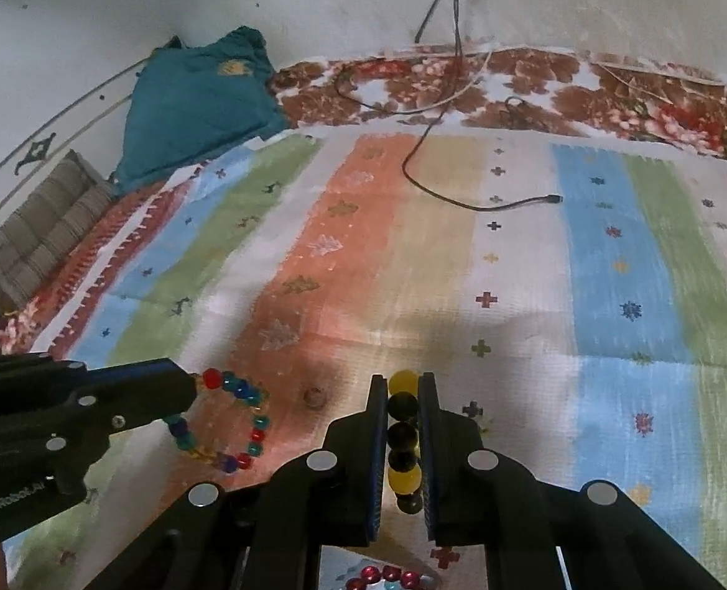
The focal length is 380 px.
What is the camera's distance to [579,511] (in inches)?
2.28

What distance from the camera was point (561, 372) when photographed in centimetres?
27.7

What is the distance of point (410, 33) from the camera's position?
79.0 centimetres

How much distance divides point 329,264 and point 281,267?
0.058 meters

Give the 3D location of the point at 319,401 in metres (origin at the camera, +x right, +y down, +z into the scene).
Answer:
(-0.038, 0.090, 0.316)

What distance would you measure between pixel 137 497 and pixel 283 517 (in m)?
0.313

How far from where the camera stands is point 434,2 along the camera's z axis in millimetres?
705

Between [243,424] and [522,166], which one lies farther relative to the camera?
[522,166]

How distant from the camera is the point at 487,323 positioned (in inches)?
12.97

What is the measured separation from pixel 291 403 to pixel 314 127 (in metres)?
0.563

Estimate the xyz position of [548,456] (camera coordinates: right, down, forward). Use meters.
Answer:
(0.132, 0.119, 0.237)

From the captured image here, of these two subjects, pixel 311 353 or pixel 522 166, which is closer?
pixel 311 353

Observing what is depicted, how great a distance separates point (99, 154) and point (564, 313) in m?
1.104

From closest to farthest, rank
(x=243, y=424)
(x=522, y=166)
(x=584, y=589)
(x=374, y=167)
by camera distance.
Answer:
(x=584, y=589), (x=243, y=424), (x=522, y=166), (x=374, y=167)

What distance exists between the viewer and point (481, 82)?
68.5 centimetres

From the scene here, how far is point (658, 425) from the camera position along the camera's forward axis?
222 millimetres

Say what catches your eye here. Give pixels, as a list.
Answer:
- black-and-yellow bead bracelet (403, 438)

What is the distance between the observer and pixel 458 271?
38.1 cm
